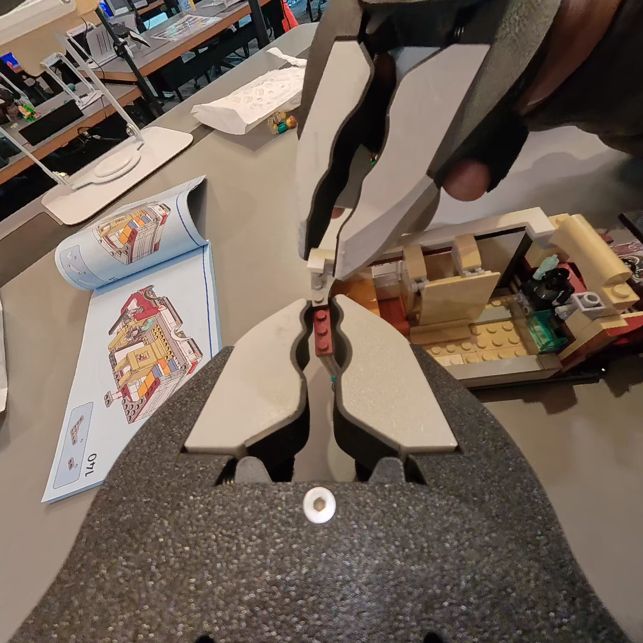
(1) Compute the depth of pixel (510, 171) in camera coordinates.
Solution: About 238mm from the camera.
(2) Give me the range from the camera to pixel (601, 66).
Solution: 121mm or so.
(3) Estimate the camera's range to pixel (66, 139).
Solution: 1161mm from the camera.
(4) How far does pixel (319, 249) lie from the point of view of this shot?
Solution: I'd say 135mm.
(5) Estimate the true distance between pixel (510, 171) and pixel (142, 138).
Solution: Roughly 543mm.
(6) Give me the depth of pixel (94, 379).
Solution: Maybe 217mm.
(7) From the camera, how far is pixel (142, 138)?
Solution: About 453mm.
